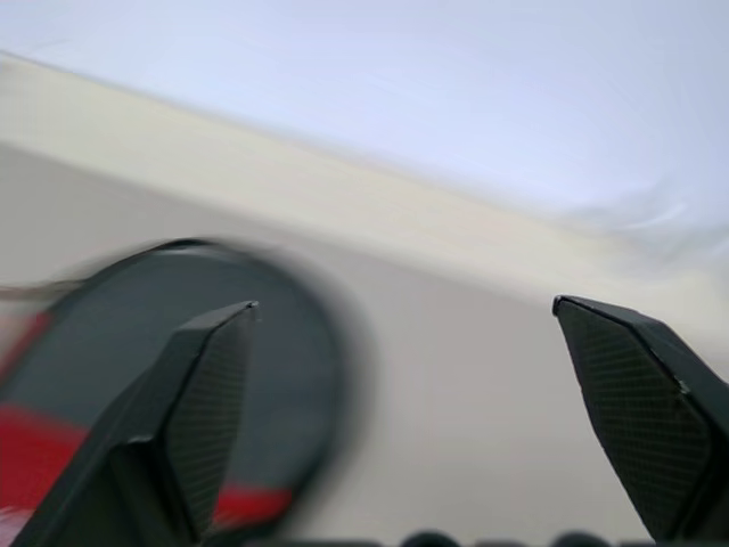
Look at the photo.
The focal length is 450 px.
Q: Which object has the greater depth, point column 174, row 350 or point column 142, row 60?
A: point column 142, row 60
B: point column 174, row 350
A: A
Q: camera to point column 218, row 42 distance pls
A: 10.2 cm
B: 22.2 cm
C: 48.3 cm
A: C
Q: Give me the range from the camera to point column 306, row 309.
A: 20.0 cm
B: 28.8 cm
C: 13.9 cm
A: B
Q: Pick the farther one: point column 147, row 87 or point column 711, row 445.
A: point column 147, row 87
B: point column 711, row 445
A: A
Q: Distance from point column 306, row 309 to point column 218, row 42?
A: 21.6 cm
B: 13.0 cm
C: 7.8 cm
D: 35.8 cm
A: D
